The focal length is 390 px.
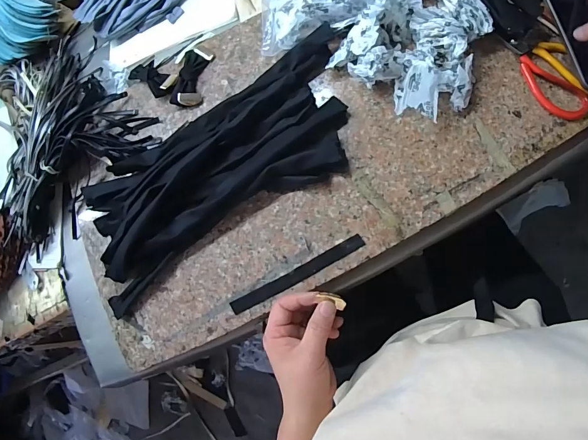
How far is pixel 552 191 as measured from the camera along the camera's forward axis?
942 millimetres

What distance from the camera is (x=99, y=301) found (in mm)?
438

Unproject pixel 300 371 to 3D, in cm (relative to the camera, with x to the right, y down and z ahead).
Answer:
(-0.1, 13.3, 32.3)

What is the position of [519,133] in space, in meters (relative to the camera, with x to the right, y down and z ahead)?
(0.247, -0.092, 0.365)

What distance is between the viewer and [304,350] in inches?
12.89

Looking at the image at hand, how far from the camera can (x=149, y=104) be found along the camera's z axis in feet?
1.519

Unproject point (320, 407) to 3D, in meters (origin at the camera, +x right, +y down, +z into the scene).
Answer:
(0.013, 0.173, 0.326)

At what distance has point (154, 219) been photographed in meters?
0.390

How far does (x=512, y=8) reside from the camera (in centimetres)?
34.0

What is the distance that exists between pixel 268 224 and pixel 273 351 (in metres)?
0.131

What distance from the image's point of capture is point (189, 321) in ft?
1.345

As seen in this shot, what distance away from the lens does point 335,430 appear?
26.5cm

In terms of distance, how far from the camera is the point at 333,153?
38.4 centimetres
